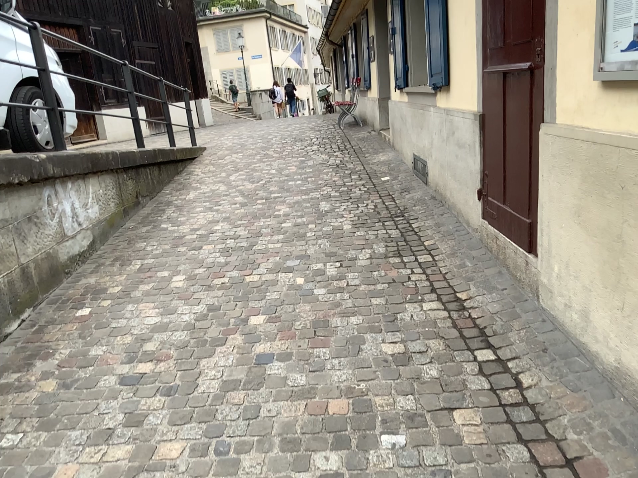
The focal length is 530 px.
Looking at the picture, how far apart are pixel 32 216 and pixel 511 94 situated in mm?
3130

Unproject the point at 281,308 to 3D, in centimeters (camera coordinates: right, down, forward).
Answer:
(-19, 42, 316)

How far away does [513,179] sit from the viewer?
112 inches

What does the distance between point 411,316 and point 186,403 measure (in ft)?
4.18

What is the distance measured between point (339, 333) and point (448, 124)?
2.05 m

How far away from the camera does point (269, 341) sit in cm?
281

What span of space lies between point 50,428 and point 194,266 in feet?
5.93

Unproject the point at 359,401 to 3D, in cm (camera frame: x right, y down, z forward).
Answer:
(19, 69, 225)

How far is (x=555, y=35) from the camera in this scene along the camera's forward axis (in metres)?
2.27

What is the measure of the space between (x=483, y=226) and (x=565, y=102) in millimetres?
1362

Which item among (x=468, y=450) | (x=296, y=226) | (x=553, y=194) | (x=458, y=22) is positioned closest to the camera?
(x=468, y=450)

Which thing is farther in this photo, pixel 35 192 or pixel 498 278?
pixel 35 192

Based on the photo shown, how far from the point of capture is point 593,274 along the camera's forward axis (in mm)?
2129

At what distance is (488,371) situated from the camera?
2.35m

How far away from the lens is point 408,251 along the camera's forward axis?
12.4ft

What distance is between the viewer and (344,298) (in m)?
3.21

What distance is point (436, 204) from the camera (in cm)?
464

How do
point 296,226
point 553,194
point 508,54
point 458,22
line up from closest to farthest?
point 553,194, point 508,54, point 458,22, point 296,226

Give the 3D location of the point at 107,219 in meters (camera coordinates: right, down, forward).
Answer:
(-1.90, -0.19, 4.86)

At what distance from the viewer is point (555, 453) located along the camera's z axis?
6.08 ft

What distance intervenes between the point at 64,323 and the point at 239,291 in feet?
3.56

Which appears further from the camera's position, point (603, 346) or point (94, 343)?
point (94, 343)

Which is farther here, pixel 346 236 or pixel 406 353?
pixel 346 236
